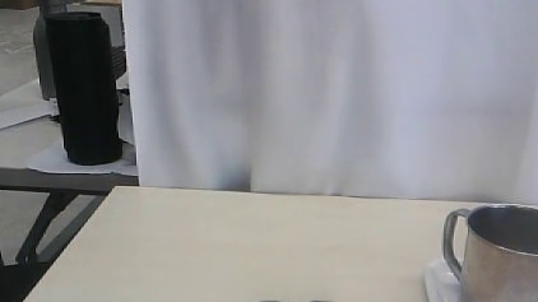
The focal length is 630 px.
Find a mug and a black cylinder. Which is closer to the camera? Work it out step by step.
Mug: at (514, 272), depth: about 47.6 cm
Black cylinder: at (78, 33), depth: about 80.1 cm
Depths: 47.6 < 80.1
Answer: mug
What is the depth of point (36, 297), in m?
0.554
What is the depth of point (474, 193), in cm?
74.8
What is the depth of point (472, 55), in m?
0.668
